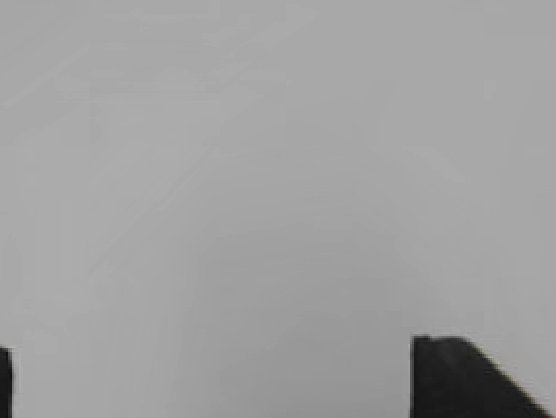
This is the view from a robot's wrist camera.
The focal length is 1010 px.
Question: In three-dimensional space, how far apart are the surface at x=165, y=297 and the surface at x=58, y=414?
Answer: around 0.063 m

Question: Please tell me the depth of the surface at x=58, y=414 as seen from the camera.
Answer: around 0.369 m

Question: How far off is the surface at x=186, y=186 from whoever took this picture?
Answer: around 0.436 m

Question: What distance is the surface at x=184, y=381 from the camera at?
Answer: around 0.382 m

